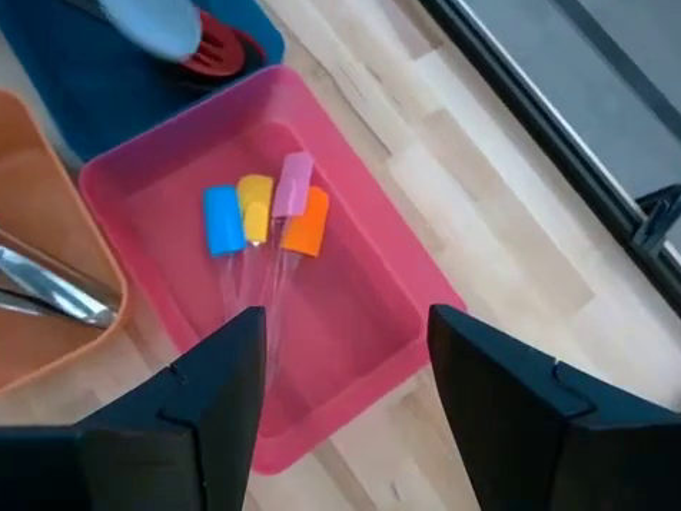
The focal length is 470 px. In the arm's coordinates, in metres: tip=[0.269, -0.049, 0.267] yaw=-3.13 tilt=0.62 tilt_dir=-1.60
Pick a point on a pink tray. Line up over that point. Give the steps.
Pink tray: pixel (344, 359)
Where the gripper would land: (315, 361)
Gap right in the picture ≈ 0.023 m
Gap up in the picture ≈ 0.002 m
Picture right, in the arm's axes = (cos(yaw), sin(yaw)) = (cos(-3.13), sin(-3.13)) = (-1.000, -0.012)
Picture up, in the arm's axes = (-sin(yaw), cos(yaw)) = (0.012, -1.000)
Move = gap right × picture right + gap up × picture up = 0.023 × (-1.000, -0.012) + 0.002 × (0.012, -1.000) = (-0.023, -0.002) m
New position = tip + move = (0.269, -0.049) + (-0.023, -0.002) = (0.246, -0.051) m
Distance to move = √((-0.023)² + (-0.002)²) = 0.023 m
Lined up before moving (within 0.02 m)? 0.023 ≥ 0.02, so no
